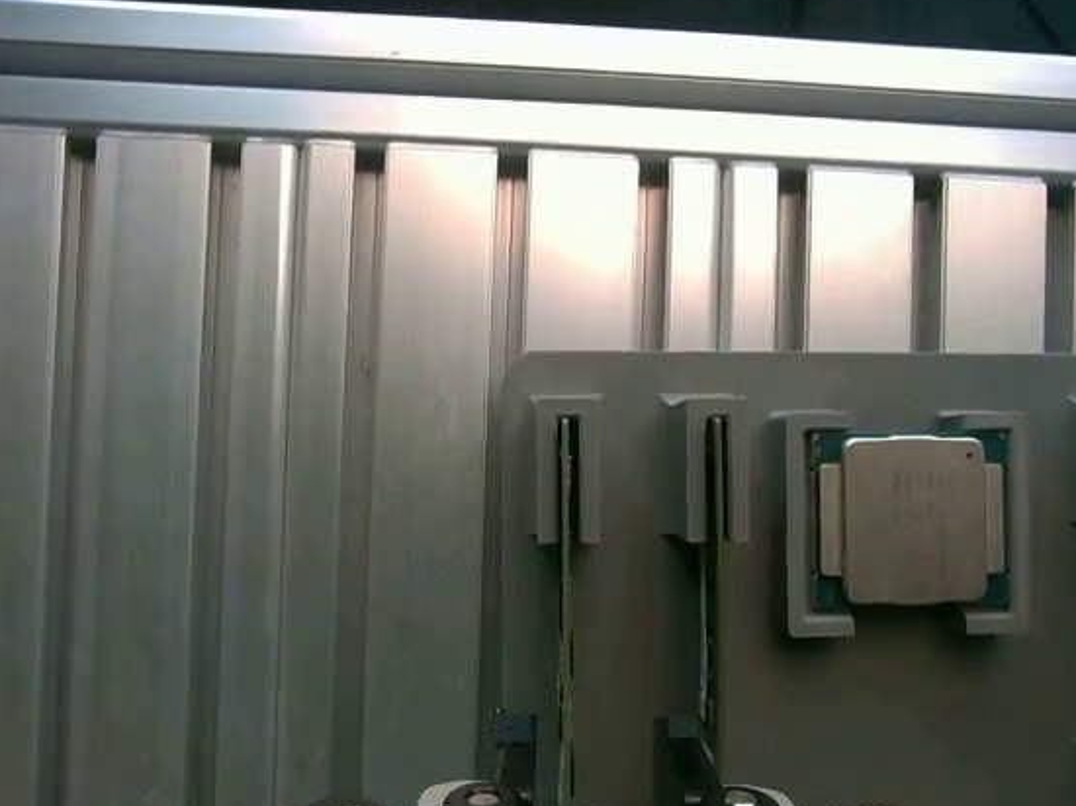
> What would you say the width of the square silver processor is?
3.8 centimeters.
